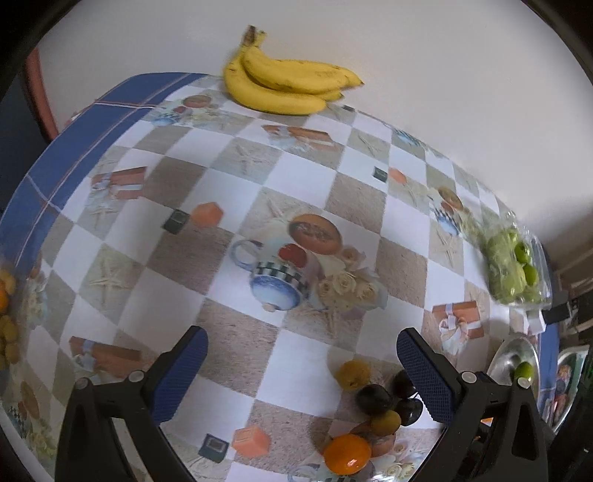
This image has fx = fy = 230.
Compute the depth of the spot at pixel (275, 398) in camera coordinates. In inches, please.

It's 6.1 in away.

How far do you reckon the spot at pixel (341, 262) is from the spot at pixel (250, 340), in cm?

That's roughly 10.7 cm.

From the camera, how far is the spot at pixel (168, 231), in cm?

Close to 18.7 cm.

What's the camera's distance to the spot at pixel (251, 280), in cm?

18.8 cm, roughly.

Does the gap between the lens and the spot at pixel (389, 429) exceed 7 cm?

yep

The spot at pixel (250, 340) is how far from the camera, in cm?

16.9 cm, roughly.

